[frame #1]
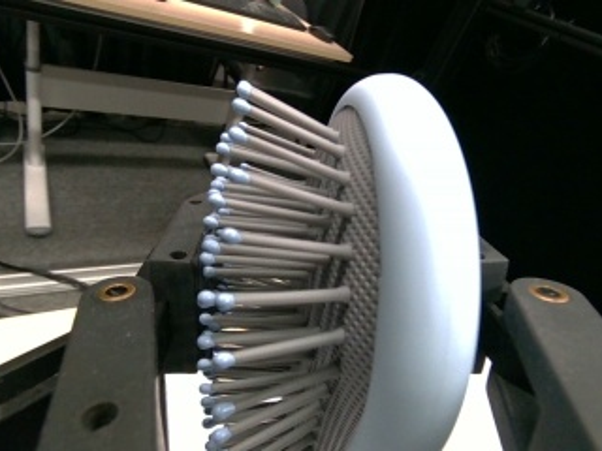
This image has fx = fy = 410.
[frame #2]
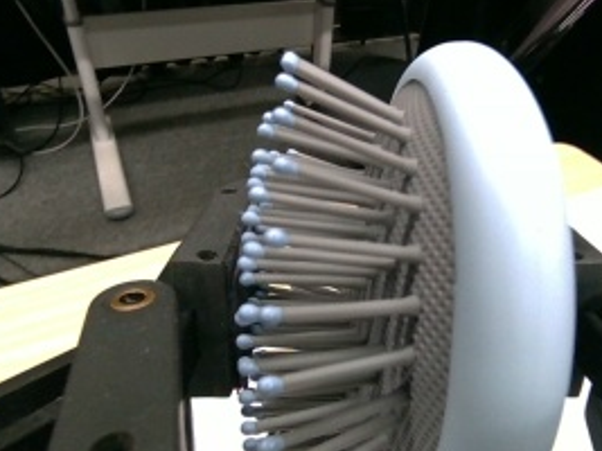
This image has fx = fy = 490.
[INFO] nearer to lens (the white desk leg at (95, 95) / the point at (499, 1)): point at (499, 1)
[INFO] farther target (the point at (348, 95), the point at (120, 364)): point at (348, 95)
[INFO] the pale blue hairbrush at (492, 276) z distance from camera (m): 0.06
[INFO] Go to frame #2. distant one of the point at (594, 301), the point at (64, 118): point at (64, 118)
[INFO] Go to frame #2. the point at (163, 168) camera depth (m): 1.49
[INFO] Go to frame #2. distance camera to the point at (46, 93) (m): 1.68
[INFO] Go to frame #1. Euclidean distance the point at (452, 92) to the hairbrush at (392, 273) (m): 1.40
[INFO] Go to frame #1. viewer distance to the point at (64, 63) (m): 1.40
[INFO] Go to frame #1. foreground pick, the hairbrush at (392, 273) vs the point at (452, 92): hairbrush at (392, 273)
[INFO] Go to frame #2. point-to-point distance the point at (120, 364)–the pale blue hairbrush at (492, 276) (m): 0.05
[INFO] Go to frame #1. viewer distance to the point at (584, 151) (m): 1.03
